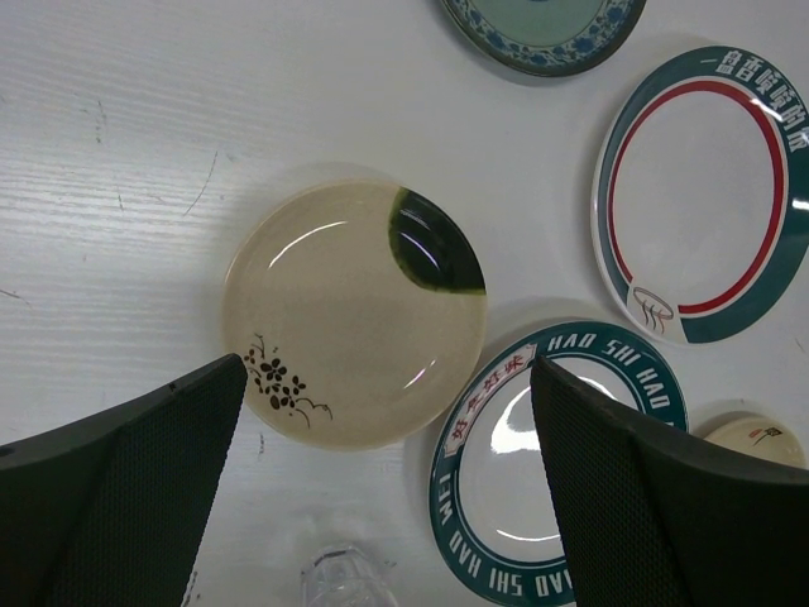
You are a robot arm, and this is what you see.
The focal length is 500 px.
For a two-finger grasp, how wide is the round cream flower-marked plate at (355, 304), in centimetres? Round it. Approx. 15 cm
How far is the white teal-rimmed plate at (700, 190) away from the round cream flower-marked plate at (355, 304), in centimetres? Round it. Approx. 26 cm
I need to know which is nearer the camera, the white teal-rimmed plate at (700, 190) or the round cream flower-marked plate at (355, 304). The round cream flower-marked plate
